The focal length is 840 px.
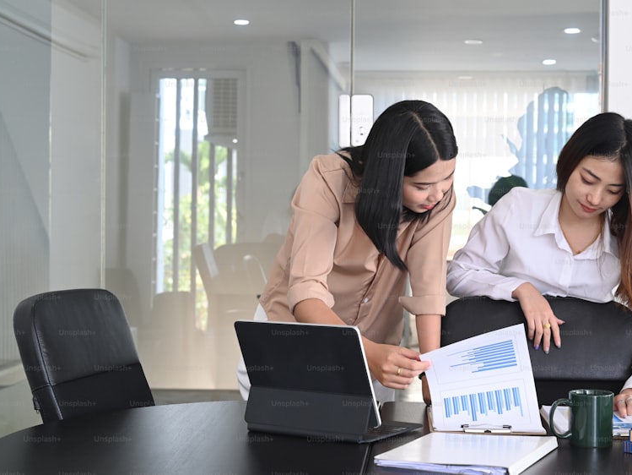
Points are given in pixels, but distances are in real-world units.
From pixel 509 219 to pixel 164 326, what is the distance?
211 centimetres

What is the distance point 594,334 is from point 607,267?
0.81 feet

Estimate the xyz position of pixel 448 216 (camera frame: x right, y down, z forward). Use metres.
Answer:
(0.35, -0.05, 2.18)

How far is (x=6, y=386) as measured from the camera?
4.03 m

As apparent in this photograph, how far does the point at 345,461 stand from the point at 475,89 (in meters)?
2.63

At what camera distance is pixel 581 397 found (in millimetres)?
1639

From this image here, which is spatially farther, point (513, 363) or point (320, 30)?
point (320, 30)

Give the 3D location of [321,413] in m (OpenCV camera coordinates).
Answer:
(0.01, 0.36, 1.73)

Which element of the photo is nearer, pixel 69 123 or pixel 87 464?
pixel 87 464

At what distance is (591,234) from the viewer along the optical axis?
2343 millimetres

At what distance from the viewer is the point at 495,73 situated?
3.83 metres

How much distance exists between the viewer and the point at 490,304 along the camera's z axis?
227cm

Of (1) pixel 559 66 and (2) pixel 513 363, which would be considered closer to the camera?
(2) pixel 513 363

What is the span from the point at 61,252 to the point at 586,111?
2580 mm

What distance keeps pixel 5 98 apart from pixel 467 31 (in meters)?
2.19

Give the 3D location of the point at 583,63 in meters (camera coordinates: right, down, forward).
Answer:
(1.22, -0.79, 3.76)

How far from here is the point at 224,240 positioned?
397cm

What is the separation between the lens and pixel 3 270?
403 cm

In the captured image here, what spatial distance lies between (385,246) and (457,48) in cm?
199

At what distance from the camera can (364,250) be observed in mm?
2262

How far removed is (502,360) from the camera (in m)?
1.75
